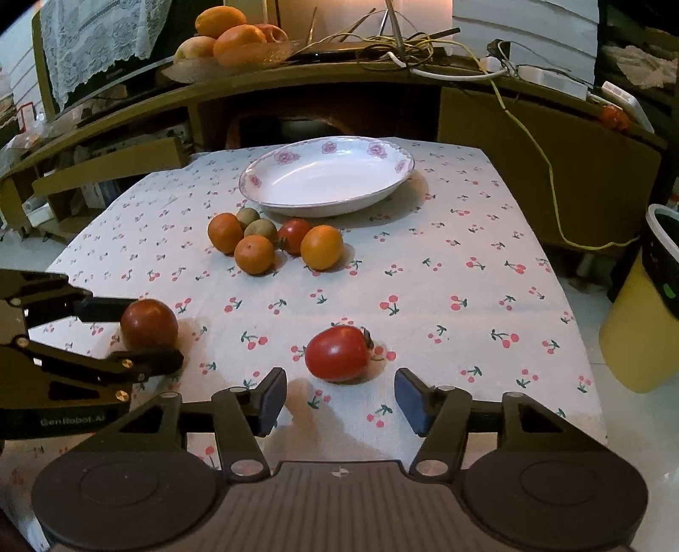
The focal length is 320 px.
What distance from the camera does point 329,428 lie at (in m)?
0.149

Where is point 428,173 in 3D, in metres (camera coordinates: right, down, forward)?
(0.101, -0.146, 0.338)

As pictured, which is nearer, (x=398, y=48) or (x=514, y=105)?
(x=514, y=105)

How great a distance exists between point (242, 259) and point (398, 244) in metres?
0.123

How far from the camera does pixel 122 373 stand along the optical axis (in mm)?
128

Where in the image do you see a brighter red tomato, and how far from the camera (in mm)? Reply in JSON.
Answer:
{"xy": [337, 351], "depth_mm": 139}

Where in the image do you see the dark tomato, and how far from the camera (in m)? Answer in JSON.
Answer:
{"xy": [148, 324], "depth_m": 0.168}

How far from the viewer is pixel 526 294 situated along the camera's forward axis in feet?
0.642

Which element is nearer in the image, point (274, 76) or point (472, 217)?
point (472, 217)

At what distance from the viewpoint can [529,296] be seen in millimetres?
195

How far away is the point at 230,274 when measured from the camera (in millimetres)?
243

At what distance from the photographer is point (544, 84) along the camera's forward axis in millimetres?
370

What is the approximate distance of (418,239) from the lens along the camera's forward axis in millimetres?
250

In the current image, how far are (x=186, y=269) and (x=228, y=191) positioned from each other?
5.77 inches

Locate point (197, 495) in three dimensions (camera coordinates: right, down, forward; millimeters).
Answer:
(-26, 35, 44)

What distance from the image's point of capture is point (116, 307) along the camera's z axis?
6.83 inches

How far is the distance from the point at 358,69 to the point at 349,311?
358 millimetres

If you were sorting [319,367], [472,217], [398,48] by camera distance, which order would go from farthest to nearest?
[398,48] → [472,217] → [319,367]

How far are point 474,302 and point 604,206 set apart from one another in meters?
0.438

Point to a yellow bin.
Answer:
(637, 321)
